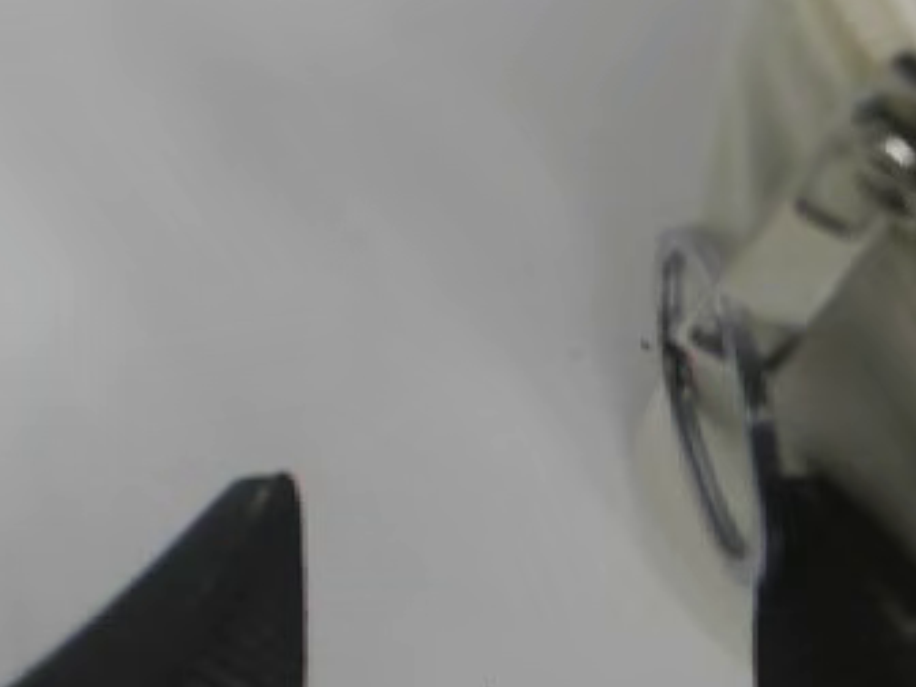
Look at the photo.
Measured at the fingertips, my distance to the zipper slider at (911, 159) is 0.059 meters.
